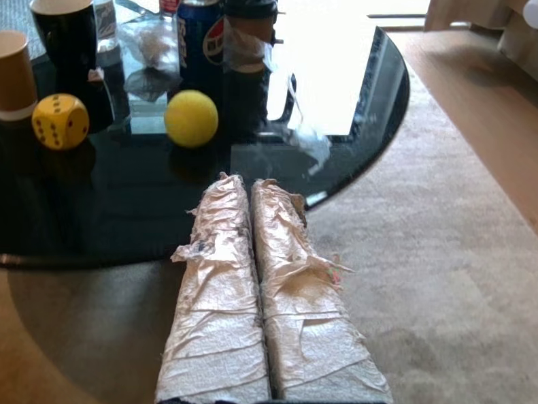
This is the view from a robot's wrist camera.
### distance the blue cola can and the brown paper cup
(in centimeters)
26.7 cm.

### Edge to edge, how wide is the yellow die? (in centimeters)
6.9 cm.

### What's the grasp width for the matte yellow-green tennis ball? (in centimeters)
6.4 cm.

### What's the depth of the yellow die in this frame? (in centimeters)
52.2 cm.

### Work out how far the blue cola can is from the camera's viewpoint. (in centimeters)
60.9 cm.

### The matte yellow-green tennis ball — depth? (in centimeters)
51.4 cm.

